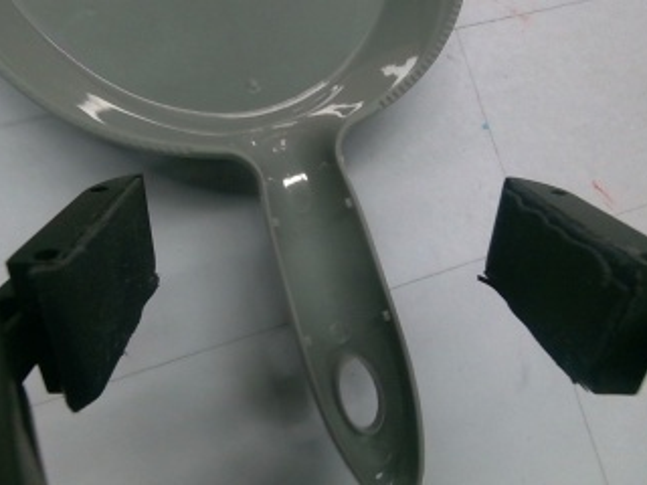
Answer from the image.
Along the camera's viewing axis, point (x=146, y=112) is 152 mm out.
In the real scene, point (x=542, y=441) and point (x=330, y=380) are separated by 95 mm, point to point.
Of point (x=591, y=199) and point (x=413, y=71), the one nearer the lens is point (x=413, y=71).
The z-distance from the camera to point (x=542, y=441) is 169 mm.
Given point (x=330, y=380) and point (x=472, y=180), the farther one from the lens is point (x=472, y=180).
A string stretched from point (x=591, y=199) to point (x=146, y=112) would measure 178 mm.
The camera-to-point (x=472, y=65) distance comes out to 183 mm.
